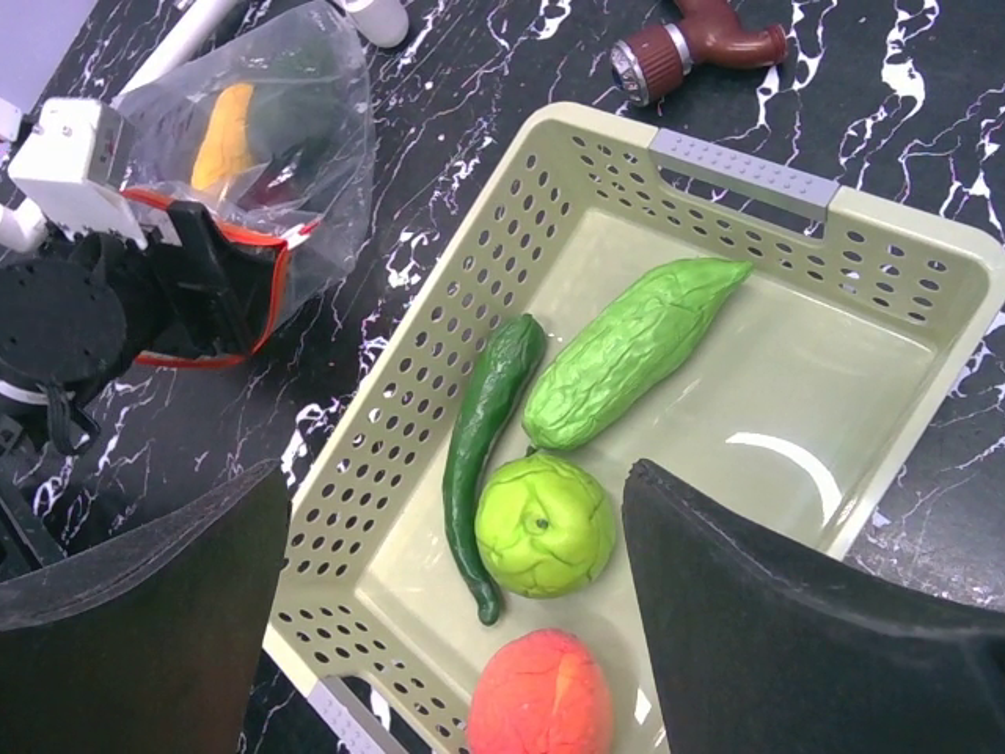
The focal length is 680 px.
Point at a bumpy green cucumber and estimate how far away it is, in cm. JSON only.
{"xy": [628, 354], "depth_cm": 31.9}
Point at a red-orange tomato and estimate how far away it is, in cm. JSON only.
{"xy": [542, 695], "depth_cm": 28.2}
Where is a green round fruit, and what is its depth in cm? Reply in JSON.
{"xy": [545, 523], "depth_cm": 29.3}
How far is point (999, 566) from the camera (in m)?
0.27
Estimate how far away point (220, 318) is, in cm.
40.2
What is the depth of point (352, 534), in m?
0.37
